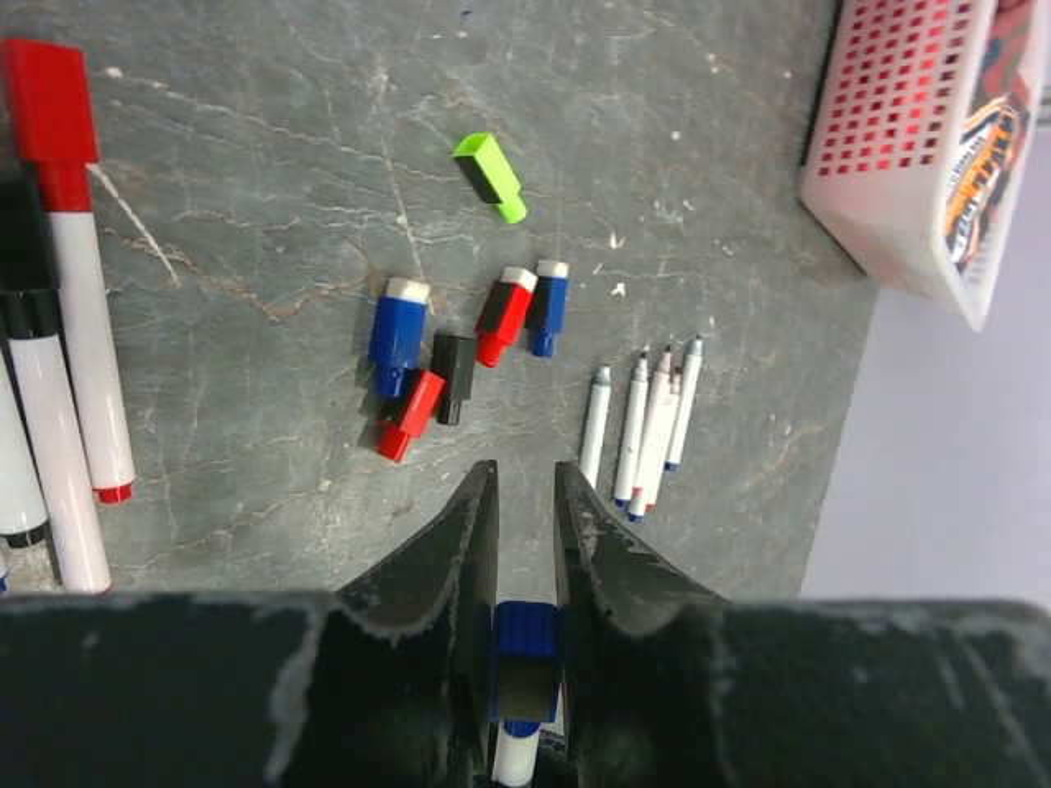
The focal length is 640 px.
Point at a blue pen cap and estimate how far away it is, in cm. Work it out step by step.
Pixel: (396, 340)
Edges: (386, 396), (407, 280)
Span in the image = √((407 - 386)² + (396 - 280)²) = 118 px
Actual span ≈ 4.0 cm
Distance from the camera = focal length × actual span / span in the image = 640 × 4.0 / 118 = 21.7 cm
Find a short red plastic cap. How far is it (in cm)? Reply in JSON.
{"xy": [115, 493], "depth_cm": 16.0}
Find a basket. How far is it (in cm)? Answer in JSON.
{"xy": [895, 184], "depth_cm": 41.0}
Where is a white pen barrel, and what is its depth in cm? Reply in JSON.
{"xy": [38, 357], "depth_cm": 14.2}
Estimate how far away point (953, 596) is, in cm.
66.4
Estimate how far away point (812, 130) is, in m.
0.476
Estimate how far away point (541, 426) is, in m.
0.299
